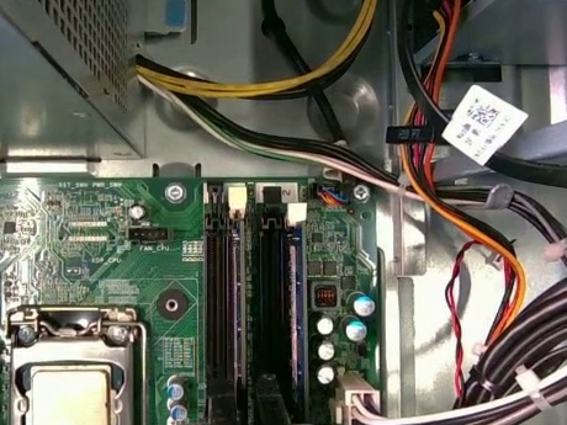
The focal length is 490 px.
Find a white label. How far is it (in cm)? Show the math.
Location: (485, 121)
Endpoints: (457, 108), (507, 141)
Apparent span = √((507 − 457)² + (141 − 108)²) = 60 px
Real span ≈ 1.3 cm
Depth = focal length × real span ÷ apparent span = 490 × 1.3 ÷ 60 = 10.6 cm
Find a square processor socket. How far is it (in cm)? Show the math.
Location: (68, 416)
Endpoints: (28, 409), (110, 409)
Apparent span = 110 − 28 = 82 px
Real span ≈ 3.0 cm
Depth = focal length × real span ÷ apparent span = 490 × 3.0 ÷ 82 = 17.9 cm
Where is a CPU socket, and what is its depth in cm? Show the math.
Location: (74, 356)
Endpoints: (10, 393), (145, 388)
Apparent span = √((145 − 10)² + (393 − 388)²) = 135 px
Real span ≈ 5.0 cm
Depth = focal length × real span ÷ apparent span = 490 × 5.0 ÷ 135 = 18.1 cm
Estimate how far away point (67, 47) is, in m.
0.096
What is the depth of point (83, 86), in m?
0.107
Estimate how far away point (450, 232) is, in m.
0.200
